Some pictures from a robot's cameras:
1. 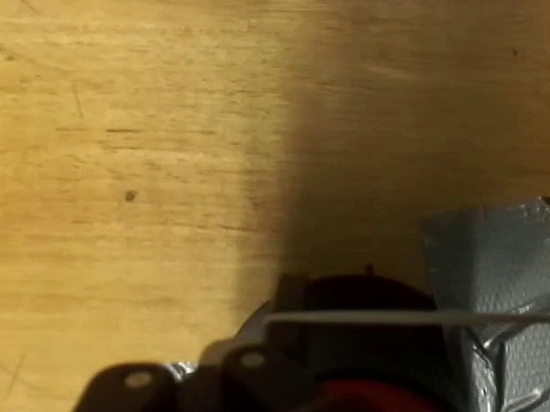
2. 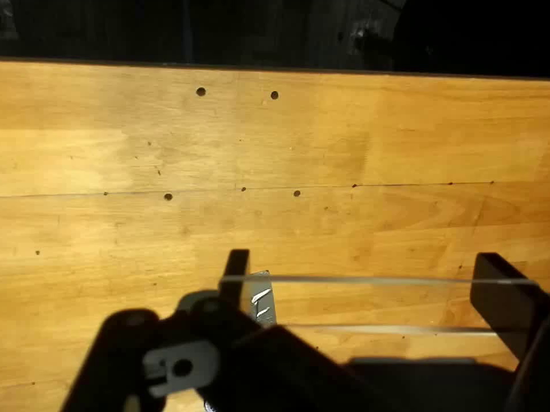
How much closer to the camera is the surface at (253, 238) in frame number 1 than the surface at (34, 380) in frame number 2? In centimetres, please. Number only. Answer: 36.2
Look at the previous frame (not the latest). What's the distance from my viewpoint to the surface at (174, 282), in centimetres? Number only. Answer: 25.1
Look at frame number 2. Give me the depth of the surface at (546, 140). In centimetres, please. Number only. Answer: 56.6
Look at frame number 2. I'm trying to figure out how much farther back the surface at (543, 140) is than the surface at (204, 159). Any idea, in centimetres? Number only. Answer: 8.0
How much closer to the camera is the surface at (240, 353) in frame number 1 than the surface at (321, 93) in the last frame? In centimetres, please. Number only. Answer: 35.2
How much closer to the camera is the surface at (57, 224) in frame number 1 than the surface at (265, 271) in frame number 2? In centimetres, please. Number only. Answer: 33.7
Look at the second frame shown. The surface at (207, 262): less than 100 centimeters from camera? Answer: Yep.
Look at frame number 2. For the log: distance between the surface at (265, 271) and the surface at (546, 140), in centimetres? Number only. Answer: 42.5
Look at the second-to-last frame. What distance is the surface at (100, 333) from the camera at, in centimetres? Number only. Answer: 25.7
